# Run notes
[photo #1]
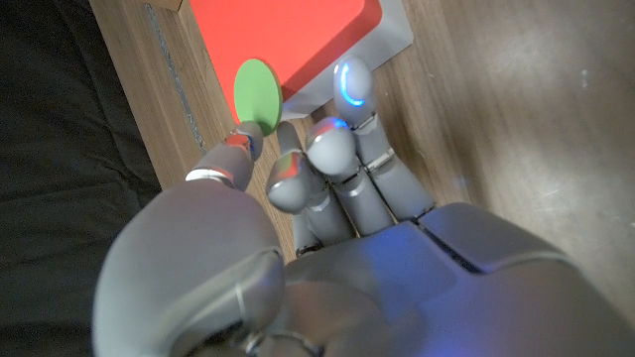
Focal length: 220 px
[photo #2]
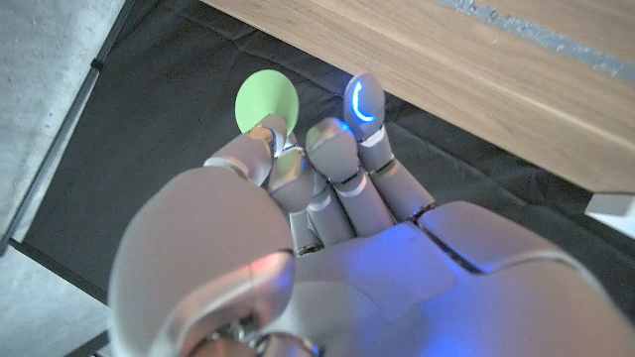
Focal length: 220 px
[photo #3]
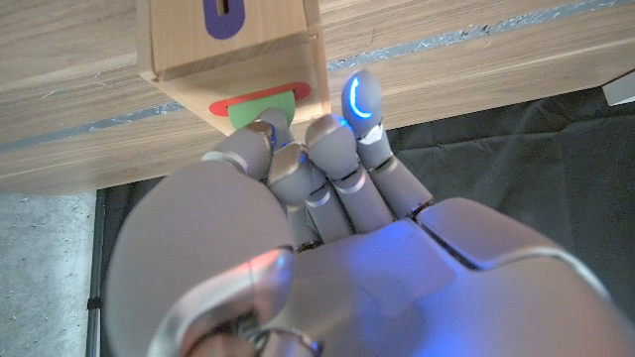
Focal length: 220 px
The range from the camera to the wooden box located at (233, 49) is 94 mm.
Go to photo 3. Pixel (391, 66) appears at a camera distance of 285 mm.
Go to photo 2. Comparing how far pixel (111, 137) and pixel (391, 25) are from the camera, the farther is pixel (111, 137).
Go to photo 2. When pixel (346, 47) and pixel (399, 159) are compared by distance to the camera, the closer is pixel (346, 47).
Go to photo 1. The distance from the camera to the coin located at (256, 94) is 140 mm.
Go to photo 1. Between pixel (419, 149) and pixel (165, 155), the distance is 503 mm.
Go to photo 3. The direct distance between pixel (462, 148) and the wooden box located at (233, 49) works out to 585 mm.
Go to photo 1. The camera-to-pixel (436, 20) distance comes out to 143 mm.
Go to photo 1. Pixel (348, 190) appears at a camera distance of 92 mm.
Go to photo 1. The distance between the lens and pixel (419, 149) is 168 mm.
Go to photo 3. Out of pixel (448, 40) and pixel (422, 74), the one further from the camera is pixel (422, 74).
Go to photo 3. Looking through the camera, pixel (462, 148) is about 528 mm away.
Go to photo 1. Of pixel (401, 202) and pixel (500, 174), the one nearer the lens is pixel (401, 202).
